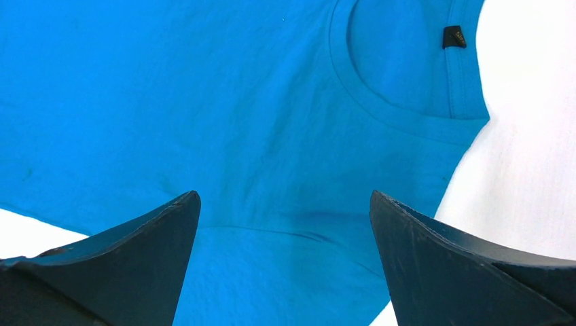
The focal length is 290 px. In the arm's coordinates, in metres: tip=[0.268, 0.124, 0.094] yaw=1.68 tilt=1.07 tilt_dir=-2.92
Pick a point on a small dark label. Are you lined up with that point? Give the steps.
Small dark label: at (454, 40)
Spot straight below the gripper: (306, 204)
Error right in the image ≈ 0.118 m
Error up in the image ≈ 0.125 m
Image right, in the arm's axes = (cos(yaw), sin(yaw)) = (cos(1.68), sin(1.68)) = (-0.109, 0.994)
Image up, in the arm's axes = (-sin(yaw), cos(yaw)) = (-0.994, -0.109)
Move = error right * image right + error up * image up = 0.118 * (-0.109, 0.994) + 0.125 * (-0.994, -0.109) = (-0.137, 0.104) m
Goal = tip + move = (0.268, 0.124) + (-0.137, 0.104) = (0.131, 0.228) m
Distance to move = sqrt((-0.137)^2 + 0.104^2) = 0.172 m
Lined up (within 0.02 m)? 0.172 >= 0.02, so no
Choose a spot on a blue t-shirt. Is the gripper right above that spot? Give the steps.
Blue t-shirt: at (280, 105)
Spot straight below the gripper: (306, 204)
Error right in the image ≈ -0.019 m
Error up in the image ≈ 0.083 m
Image right, in the arm's axes = (cos(yaw), sin(yaw)) = (cos(1.68), sin(1.68)) = (-0.109, 0.994)
Image up, in the arm's axes = (-sin(yaw), cos(yaw)) = (-0.994, -0.109)
Move = error right * image right + error up * image up = -0.019 * (-0.109, 0.994) + 0.083 * (-0.994, -0.109) = (-0.080, -0.028) m
Goal = tip + move = (0.268, 0.124) + (-0.080, -0.028) = (0.188, 0.096) m
Distance to move = sqrt((-0.080)^2 + (-0.028)^2) = 0.085 m
Lined up (within 0.02 m)? 0.085 >= 0.02, so no
